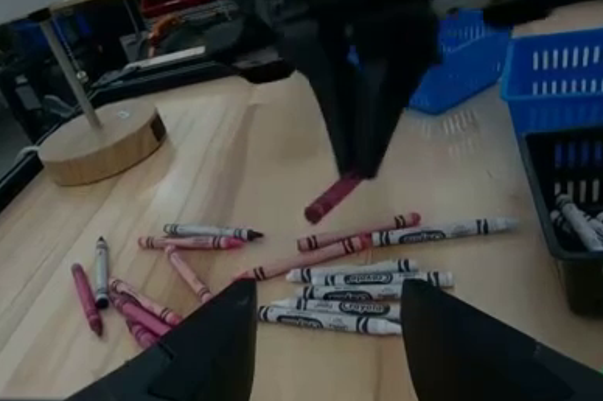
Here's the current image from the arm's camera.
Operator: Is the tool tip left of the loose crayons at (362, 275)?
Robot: yes
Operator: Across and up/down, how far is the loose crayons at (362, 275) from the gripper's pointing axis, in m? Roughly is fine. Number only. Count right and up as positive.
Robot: 0.03, -0.08
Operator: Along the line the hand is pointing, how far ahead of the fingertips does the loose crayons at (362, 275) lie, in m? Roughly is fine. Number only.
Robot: 0.18
